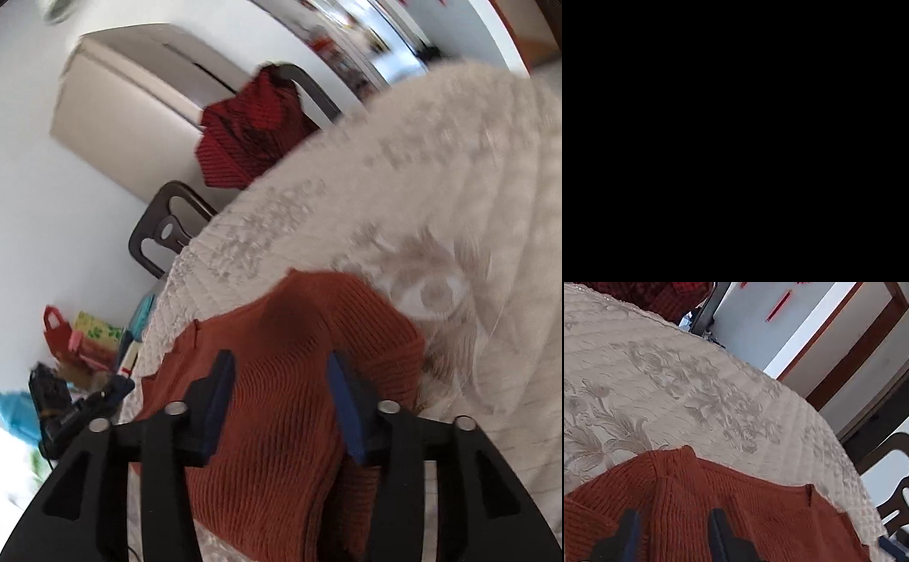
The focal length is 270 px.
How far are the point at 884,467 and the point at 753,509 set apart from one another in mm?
638

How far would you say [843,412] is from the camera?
9.539 feet

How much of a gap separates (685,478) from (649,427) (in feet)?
0.21

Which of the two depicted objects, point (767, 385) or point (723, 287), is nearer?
point (767, 385)

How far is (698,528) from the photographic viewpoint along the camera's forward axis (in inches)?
6.66

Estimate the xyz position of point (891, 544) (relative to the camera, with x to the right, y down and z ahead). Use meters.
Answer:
(0.290, 0.202, 0.399)

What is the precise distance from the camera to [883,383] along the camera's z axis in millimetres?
2595

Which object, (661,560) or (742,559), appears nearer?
(742,559)

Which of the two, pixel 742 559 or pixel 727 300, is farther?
pixel 727 300

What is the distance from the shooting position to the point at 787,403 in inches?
22.07

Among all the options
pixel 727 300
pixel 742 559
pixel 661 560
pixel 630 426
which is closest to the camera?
pixel 742 559

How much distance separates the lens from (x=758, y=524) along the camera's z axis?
225 millimetres

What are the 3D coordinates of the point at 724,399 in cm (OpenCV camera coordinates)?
(-1.6, -3.0, 37.4)

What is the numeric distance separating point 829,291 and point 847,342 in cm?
80.0

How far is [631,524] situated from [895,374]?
3005 mm

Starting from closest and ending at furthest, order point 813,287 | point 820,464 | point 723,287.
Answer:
point 820,464, point 723,287, point 813,287

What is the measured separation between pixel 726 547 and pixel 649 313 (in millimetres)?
464

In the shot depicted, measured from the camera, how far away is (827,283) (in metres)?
2.04

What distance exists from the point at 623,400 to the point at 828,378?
297.8cm

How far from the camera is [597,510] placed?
0.14 meters

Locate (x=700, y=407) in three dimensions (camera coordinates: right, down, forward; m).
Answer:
(-0.042, -0.017, 0.320)

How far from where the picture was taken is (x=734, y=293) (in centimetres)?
301.6

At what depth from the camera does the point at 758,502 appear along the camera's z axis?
0.813 ft
